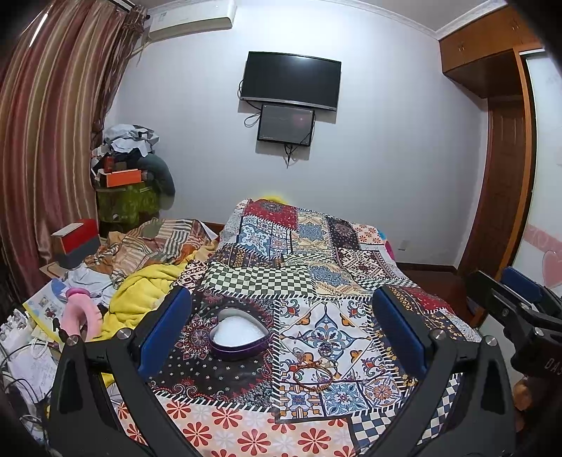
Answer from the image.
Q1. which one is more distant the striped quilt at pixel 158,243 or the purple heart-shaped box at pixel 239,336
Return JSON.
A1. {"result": "striped quilt"}

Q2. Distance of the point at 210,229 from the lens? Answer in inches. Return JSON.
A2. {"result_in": 45.4}

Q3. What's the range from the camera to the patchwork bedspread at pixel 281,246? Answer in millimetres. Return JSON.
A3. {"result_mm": 835}

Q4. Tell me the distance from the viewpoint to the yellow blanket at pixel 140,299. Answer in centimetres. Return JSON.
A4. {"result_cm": 42.2}

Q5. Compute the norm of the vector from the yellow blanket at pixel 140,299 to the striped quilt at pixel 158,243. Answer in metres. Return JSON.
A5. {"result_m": 0.641}

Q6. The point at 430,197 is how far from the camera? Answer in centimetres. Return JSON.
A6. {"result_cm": 166.1}

